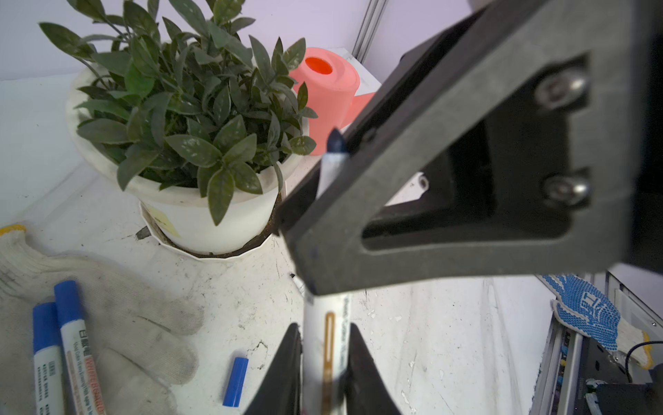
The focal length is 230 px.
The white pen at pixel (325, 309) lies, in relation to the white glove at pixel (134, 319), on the right side of it in the image.
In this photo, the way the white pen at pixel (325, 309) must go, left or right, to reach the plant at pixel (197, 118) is left.
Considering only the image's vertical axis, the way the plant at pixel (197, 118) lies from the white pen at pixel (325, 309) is up.
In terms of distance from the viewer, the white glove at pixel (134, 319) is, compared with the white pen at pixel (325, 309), farther.
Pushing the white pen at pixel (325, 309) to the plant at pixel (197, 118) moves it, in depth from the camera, farther
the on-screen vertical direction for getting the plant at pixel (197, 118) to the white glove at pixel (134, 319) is down
